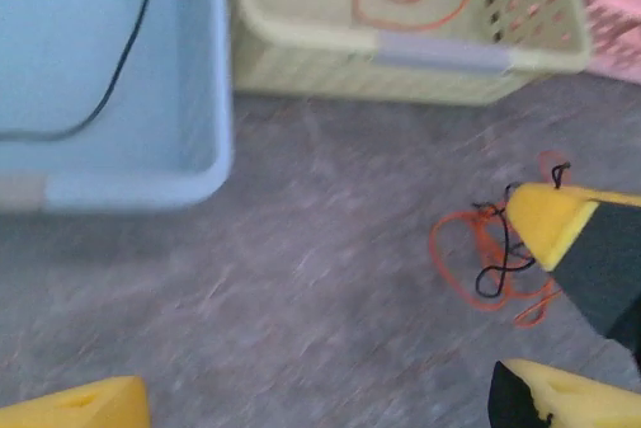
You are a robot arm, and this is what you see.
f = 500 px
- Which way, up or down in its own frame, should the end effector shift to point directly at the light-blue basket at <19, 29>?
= up
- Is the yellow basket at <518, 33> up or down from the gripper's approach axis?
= up
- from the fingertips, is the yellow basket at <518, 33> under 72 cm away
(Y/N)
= Y.
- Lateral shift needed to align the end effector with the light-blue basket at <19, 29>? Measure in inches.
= 6.1 left
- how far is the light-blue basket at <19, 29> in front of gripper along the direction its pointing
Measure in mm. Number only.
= 197
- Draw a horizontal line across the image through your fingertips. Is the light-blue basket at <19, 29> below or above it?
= Above.
